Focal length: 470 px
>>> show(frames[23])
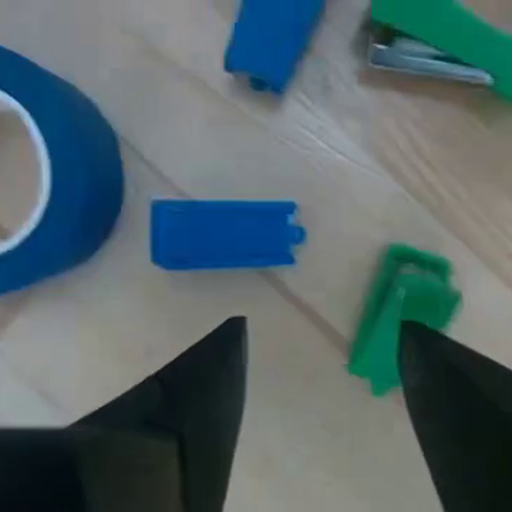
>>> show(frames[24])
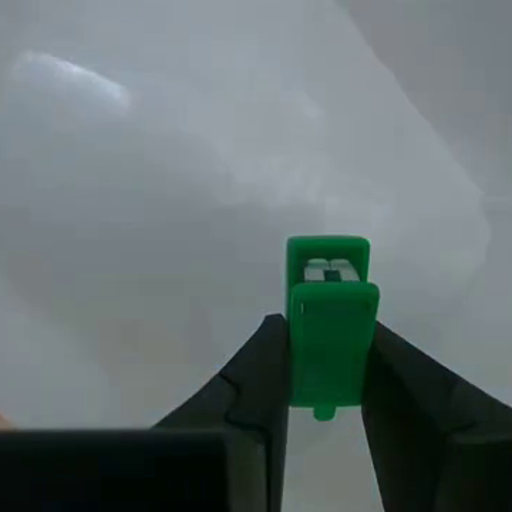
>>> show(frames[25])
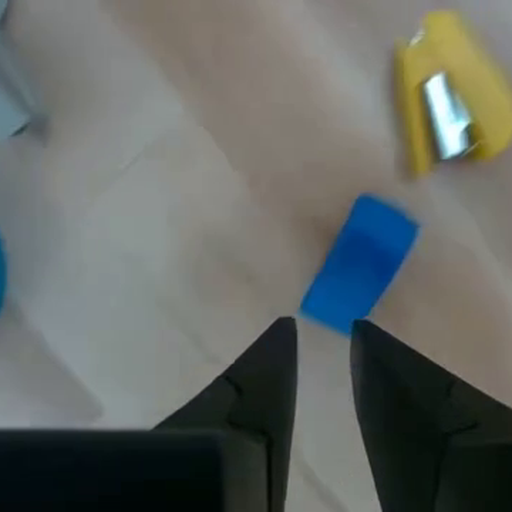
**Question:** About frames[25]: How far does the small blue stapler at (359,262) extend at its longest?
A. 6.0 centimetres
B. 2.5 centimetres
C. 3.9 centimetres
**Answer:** C

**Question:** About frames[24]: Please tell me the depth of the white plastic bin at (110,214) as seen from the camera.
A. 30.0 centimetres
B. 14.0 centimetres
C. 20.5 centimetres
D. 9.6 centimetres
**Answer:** B

